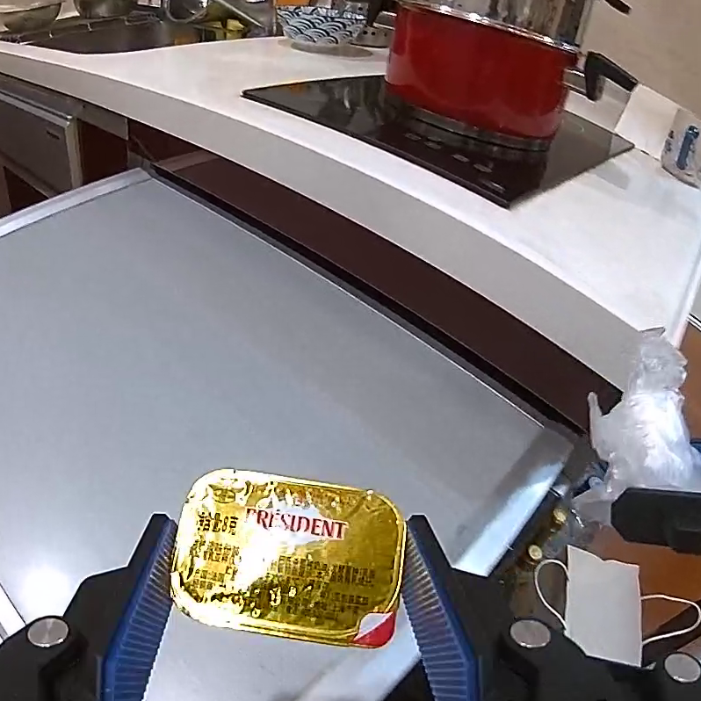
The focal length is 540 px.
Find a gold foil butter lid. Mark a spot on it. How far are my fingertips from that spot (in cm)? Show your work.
Where the fingertips would meet: at (285, 543), depth ~ 13.1 cm
Gold foil butter lid: at (283, 557), depth ~ 11.0 cm
Ahead = object depth - fingertip depth = 11.0 - 13.1 = -2.1 cm
Right of the fingertips ~ 0.0 cm
Down from the fingertips ~ -0.2 cm
Total distance = sqrt(ahead**2 + right**2 + down**2) = sqrt((-2.1)**2 + 0.0**2 + (-0.2)**2) = 2.1 cm
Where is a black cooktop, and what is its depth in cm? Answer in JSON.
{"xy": [498, 168], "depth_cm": 39.9}
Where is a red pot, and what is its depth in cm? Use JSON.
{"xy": [483, 77], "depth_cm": 40.2}
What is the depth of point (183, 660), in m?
0.244
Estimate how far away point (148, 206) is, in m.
0.538
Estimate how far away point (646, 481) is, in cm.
14.2
